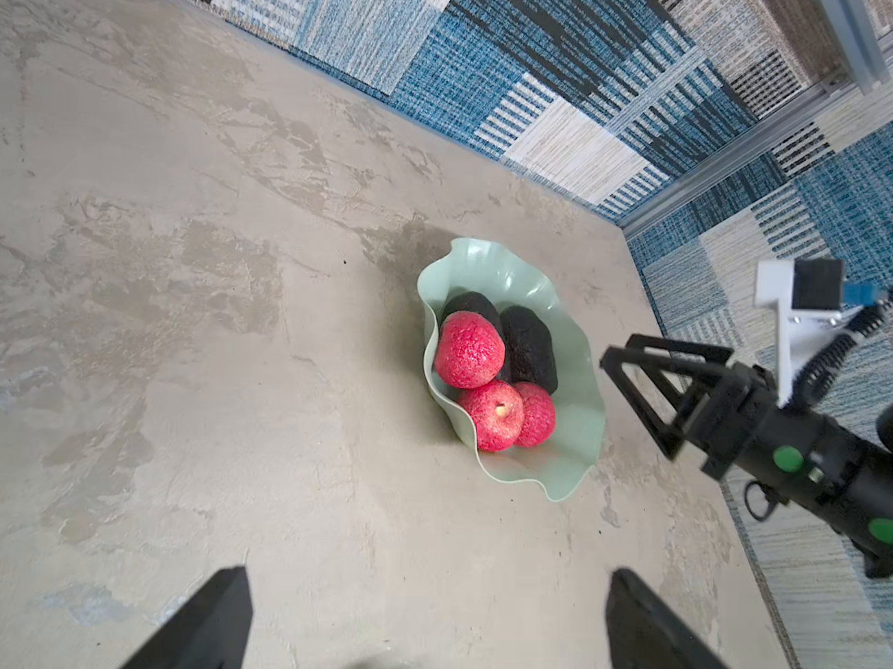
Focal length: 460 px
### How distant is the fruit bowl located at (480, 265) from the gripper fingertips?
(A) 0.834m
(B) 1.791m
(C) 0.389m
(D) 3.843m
C

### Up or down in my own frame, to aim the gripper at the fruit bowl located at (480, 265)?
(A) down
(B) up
A

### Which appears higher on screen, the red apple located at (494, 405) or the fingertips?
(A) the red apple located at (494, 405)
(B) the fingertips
A

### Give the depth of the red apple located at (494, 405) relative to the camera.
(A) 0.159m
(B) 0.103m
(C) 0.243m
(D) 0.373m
D

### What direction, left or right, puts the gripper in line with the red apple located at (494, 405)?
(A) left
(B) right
B

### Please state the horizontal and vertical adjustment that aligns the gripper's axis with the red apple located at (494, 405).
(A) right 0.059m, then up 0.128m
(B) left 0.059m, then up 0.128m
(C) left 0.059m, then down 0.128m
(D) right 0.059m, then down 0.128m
D

